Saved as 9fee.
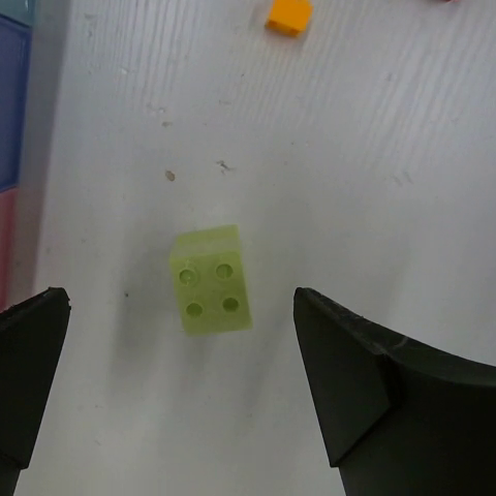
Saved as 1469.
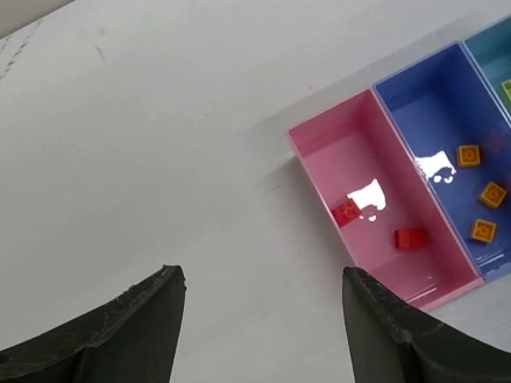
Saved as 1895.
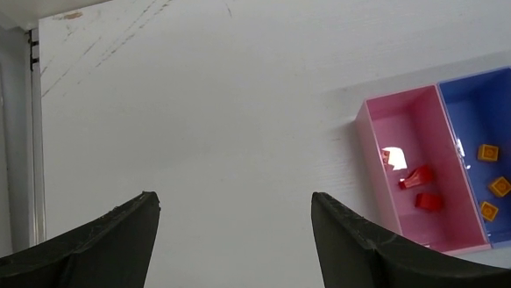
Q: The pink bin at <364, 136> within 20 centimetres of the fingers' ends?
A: no
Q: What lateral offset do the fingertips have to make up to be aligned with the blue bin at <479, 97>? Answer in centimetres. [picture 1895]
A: I'd say 28.1 centimetres to the right.
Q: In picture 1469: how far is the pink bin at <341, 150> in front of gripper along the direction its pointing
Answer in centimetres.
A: Estimated 23.4 centimetres.
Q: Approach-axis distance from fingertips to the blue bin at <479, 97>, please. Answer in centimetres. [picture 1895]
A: Something like 22.7 centimetres.
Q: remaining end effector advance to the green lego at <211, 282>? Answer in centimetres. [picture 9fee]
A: About 1.9 centimetres along the axis.
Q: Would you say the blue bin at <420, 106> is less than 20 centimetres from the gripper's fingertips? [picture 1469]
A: no
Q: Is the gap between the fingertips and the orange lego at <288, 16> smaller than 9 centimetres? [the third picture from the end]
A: no
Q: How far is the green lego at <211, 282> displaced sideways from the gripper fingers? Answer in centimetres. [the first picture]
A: Something like 1.4 centimetres to the right.
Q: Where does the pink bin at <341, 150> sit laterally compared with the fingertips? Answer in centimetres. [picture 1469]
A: Roughly 6.6 centimetres to the right for the pink bin at <341, 150>.
